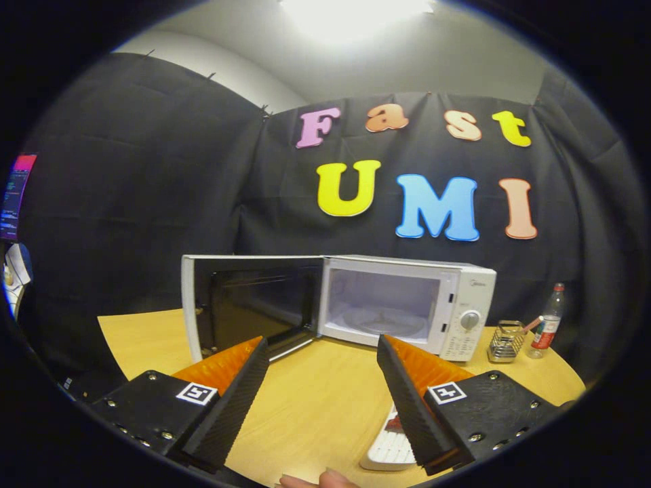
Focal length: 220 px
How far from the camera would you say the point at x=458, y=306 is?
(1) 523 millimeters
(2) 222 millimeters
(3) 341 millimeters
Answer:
(3) 341 millimeters
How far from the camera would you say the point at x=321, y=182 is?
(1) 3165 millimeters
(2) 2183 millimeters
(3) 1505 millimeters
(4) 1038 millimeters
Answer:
(4) 1038 millimeters
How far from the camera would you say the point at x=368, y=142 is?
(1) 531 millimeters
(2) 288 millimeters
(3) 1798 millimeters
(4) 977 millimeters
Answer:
(4) 977 millimeters
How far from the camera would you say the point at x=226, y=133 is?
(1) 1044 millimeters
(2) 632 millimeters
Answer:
(1) 1044 millimeters
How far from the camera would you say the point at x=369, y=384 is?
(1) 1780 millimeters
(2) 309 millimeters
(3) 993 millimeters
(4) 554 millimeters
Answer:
(2) 309 millimeters
